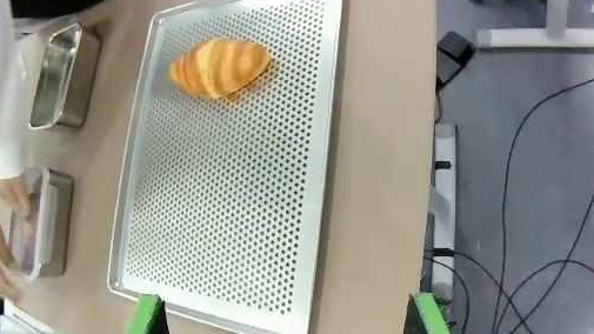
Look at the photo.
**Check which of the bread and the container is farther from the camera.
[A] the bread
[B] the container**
B

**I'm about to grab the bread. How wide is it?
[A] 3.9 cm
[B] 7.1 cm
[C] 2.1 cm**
B

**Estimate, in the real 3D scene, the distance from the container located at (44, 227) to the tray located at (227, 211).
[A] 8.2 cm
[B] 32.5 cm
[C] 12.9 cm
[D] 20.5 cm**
B

